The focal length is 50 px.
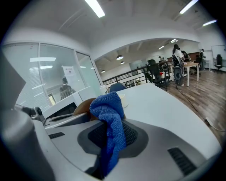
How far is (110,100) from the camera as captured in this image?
3.51 inches

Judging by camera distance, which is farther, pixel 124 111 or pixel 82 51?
pixel 82 51

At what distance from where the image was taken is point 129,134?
2.62 inches

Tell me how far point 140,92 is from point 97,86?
1.837 metres

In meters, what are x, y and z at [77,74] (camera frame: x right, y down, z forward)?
(-1.009, -0.444, 1.282)

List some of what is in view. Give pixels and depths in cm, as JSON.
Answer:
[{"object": "blue cloth", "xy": [109, 119], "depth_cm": 8.2}, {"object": "bowl", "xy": [82, 106], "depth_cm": 10.0}]

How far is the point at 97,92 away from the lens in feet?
6.468

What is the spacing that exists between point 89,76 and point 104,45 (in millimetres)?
1532

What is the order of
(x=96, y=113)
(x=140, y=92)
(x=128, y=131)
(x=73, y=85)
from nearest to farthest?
1. (x=128, y=131)
2. (x=96, y=113)
3. (x=140, y=92)
4. (x=73, y=85)

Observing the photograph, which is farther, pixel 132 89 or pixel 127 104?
pixel 132 89

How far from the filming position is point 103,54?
2031mm

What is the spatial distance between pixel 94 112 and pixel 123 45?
2.573m

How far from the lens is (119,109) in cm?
9.4

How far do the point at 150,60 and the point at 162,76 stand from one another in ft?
2.004

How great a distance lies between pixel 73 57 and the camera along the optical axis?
3.874ft

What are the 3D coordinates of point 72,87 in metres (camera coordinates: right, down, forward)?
(-0.985, -0.087, 1.086)

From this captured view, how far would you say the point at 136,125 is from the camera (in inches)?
2.50

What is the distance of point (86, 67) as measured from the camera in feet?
5.490
